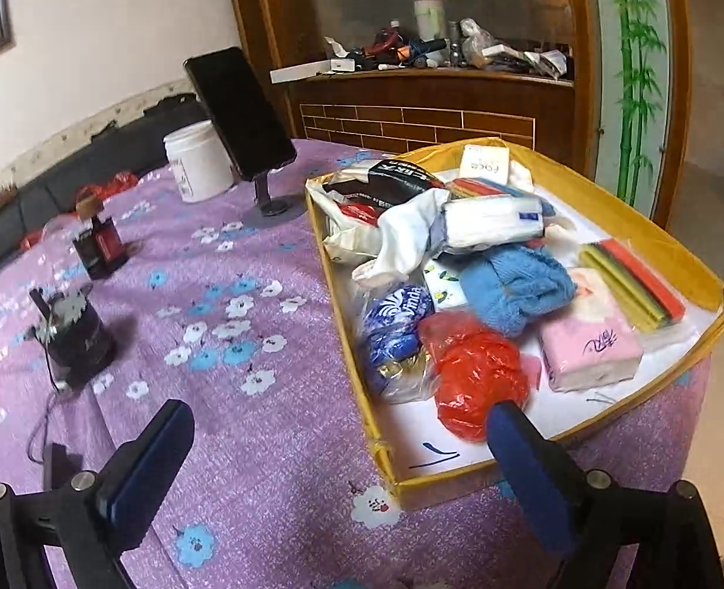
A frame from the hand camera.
| sensor-to-pink tissue pack distance | 15.6 cm |
| the point at (453, 332) ↔ the point at (392, 363) distance | 3.5 cm |
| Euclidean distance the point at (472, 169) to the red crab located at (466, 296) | can't see any red crab |
| crumpled red plastic bag pixel | (473, 373) |
